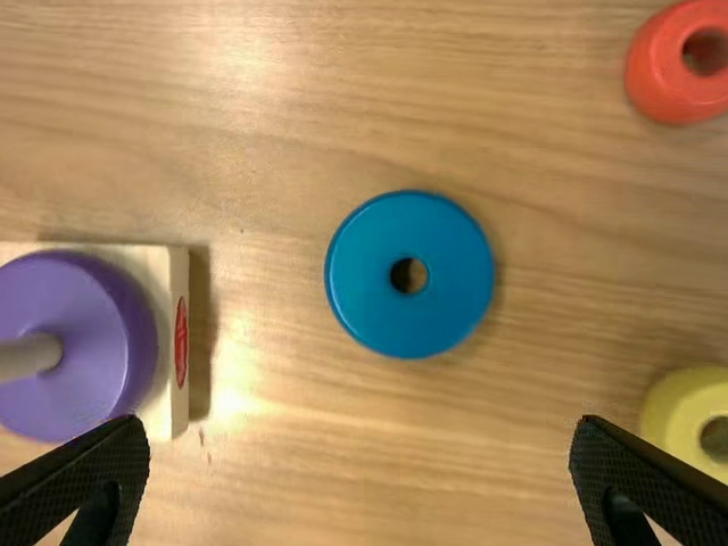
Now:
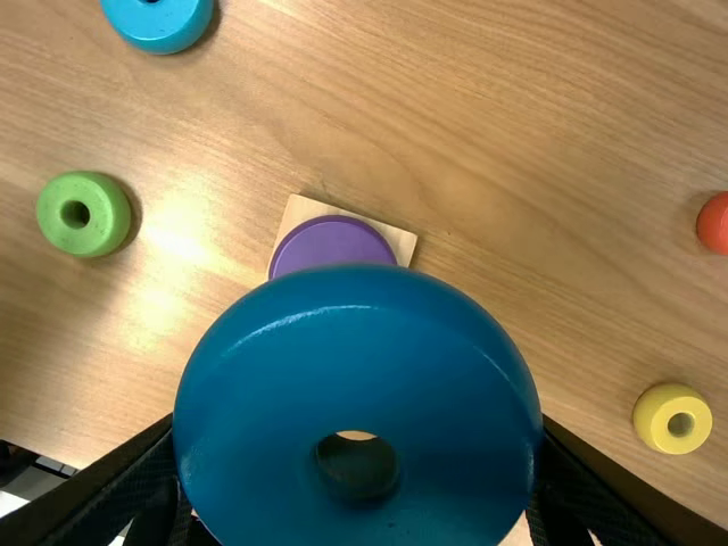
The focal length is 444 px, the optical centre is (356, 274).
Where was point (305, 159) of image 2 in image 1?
[31, 194]
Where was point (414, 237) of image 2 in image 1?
[166, 251]
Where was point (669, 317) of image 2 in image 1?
[640, 255]
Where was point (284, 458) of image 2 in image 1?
moved
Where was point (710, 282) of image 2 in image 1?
[690, 177]
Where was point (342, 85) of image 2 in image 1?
[47, 85]
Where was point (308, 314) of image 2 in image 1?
moved
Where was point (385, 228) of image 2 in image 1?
[122, 250]
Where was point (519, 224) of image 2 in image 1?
[336, 185]
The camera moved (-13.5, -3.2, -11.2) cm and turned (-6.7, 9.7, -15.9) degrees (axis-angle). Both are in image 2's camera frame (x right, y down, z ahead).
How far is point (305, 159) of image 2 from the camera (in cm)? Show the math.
In image 1: (31, 194)
Lens distortion: small
Corrected for the turn = (31, 194) rotated by (6.7, -9.7, 15.9) degrees = (-68, 5)
Disparity in x = -68 - 305 = -373 px
Pixels from centre = -68 - 356 = -424 px
Depth = (focal length * move right - pixels from centre * move ahead) / disparity = (444 * (-13.5) - (-424) * (-11.2)) / (-373) = (-5994 - 4748.8) / (-373) = -10742.8 / (-373) = 28.8 cm
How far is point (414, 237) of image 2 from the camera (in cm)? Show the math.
In image 1: (166, 251)
Lens distortion: small
Corrected for the turn = (166, 251) rotated by (6.7, -9.7, 15.9) degrees = (88, 126)
Disparity in x = 88 - 414 = -326 px
Pixels from centre = 88 - 356 = -268 px
Depth = (focal length * move right - pixels from centre * move ahead) / disparity = (444 * (-13.5) - (-268) * (-11.2)) / (-326) = (-5994 - 3001.6) / (-326) = -8995.6 / (-326) = 27.6 cm
